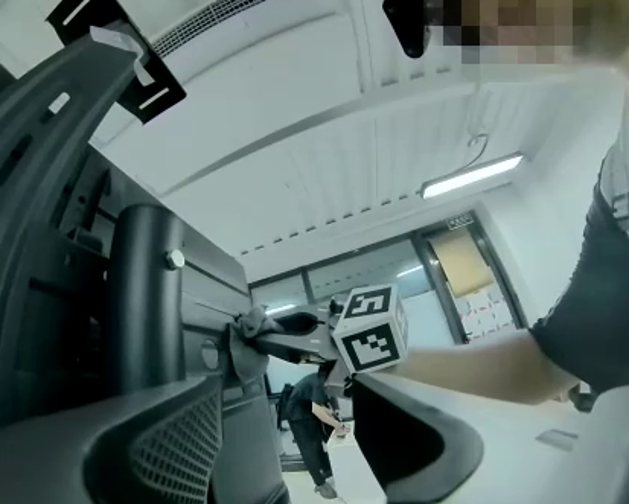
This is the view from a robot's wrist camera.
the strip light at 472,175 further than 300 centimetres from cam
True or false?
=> false
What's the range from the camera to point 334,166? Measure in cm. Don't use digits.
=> two hundred twelve centimetres
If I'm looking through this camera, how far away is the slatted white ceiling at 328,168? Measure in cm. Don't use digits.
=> two hundred twelve centimetres
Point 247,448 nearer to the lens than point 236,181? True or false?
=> true
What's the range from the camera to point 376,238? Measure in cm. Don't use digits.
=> three hundred sixteen centimetres
